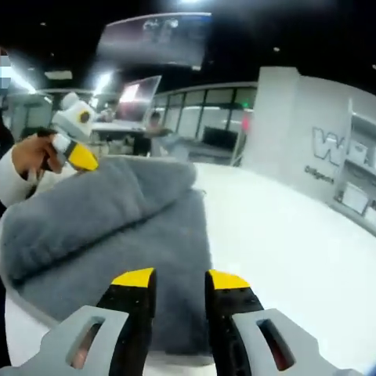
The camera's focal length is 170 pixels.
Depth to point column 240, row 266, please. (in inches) 7.7 in
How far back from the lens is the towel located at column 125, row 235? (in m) 0.199 m
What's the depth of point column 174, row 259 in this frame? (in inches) 7.2 in
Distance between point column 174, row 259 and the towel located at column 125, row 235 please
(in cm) 7.1 cm
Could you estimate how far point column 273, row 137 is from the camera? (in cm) 255.1 cm
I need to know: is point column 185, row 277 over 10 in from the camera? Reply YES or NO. NO
